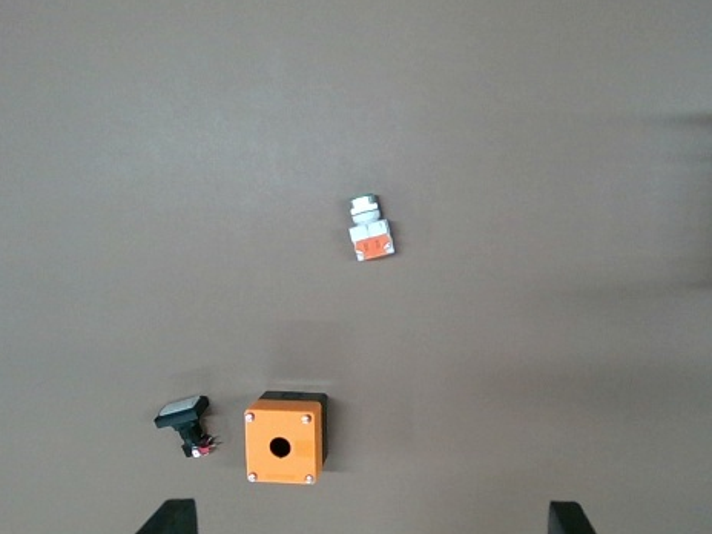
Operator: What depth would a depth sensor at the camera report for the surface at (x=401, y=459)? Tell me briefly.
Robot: Around 64.0 cm.
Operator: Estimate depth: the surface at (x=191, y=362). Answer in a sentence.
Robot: The surface at (x=191, y=362) sits about 66.7 cm away.
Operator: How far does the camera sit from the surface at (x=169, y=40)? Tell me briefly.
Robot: Roughly 63.3 cm.
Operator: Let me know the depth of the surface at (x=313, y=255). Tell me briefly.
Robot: Roughly 63.2 cm from the viewpoint.
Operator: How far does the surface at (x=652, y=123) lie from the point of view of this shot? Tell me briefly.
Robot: Roughly 56.5 cm from the viewpoint.
